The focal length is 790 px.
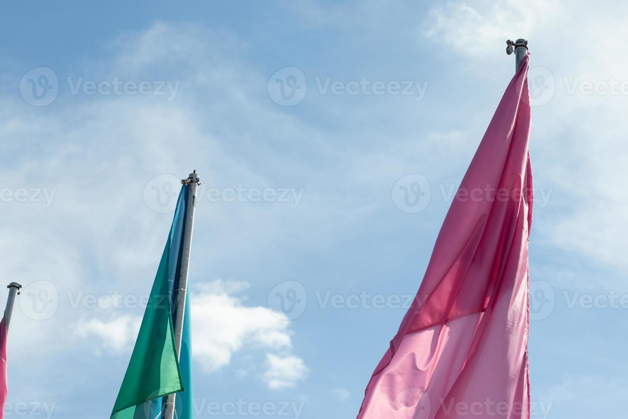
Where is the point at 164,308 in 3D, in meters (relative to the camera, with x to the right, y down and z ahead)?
(-2.82, 1.88, 14.95)

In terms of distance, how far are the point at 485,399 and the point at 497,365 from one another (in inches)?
18.3

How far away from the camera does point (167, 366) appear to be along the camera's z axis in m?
13.8

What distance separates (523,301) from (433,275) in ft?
4.28

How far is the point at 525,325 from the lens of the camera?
10.6m

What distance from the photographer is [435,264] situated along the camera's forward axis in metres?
11.3

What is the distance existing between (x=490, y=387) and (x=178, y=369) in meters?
5.85

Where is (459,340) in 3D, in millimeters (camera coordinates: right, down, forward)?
(2000, 1801, 10880)

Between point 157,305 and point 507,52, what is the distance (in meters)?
7.87

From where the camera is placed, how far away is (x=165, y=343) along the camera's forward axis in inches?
560

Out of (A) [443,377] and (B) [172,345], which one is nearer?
(A) [443,377]

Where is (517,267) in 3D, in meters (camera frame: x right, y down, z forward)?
(2.79, 0.79, 10.83)

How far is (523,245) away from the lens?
1102cm

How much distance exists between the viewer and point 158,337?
14335mm

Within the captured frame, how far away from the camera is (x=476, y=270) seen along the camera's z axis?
11.3 m

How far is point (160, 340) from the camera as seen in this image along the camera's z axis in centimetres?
1430

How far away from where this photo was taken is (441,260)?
11301mm

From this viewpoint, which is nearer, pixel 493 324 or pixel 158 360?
pixel 493 324

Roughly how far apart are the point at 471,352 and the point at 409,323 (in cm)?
93

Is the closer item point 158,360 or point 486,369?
point 486,369

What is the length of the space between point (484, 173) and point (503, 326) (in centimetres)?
241
